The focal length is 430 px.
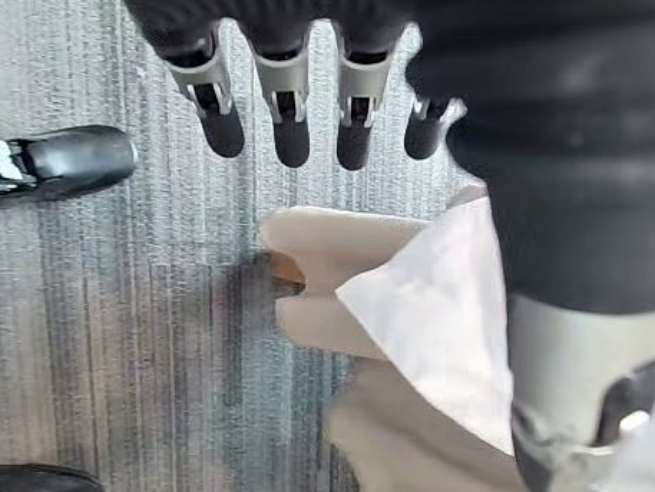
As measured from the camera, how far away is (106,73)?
48.8cm

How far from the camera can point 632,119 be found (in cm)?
4.7

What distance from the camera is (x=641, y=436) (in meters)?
0.157

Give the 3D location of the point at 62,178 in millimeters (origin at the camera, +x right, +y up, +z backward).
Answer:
(-276, 69, -455)

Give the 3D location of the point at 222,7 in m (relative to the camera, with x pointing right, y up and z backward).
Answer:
(-0.019, 0.042, -0.082)

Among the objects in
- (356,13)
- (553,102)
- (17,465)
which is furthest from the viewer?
(17,465)

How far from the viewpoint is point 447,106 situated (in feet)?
0.412

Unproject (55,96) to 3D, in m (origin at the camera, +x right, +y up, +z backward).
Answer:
(-0.285, 0.154, -0.466)

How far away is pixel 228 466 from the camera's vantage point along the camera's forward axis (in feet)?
1.813

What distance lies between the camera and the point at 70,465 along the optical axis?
1.558ft

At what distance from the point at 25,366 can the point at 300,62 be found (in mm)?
493

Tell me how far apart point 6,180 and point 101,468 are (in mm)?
337

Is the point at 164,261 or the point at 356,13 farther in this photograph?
the point at 164,261

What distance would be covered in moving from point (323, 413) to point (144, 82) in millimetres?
482

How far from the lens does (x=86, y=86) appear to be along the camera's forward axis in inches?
18.87

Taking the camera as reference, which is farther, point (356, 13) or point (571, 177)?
point (356, 13)

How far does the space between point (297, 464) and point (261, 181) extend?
399 millimetres

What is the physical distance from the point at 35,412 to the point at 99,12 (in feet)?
1.445

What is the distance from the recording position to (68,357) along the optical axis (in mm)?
474

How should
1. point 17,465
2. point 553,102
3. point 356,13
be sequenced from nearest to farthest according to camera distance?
1. point 553,102
2. point 356,13
3. point 17,465

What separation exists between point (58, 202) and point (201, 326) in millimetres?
206

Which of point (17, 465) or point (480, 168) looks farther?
point (17, 465)

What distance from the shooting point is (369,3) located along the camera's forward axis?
0.071 m
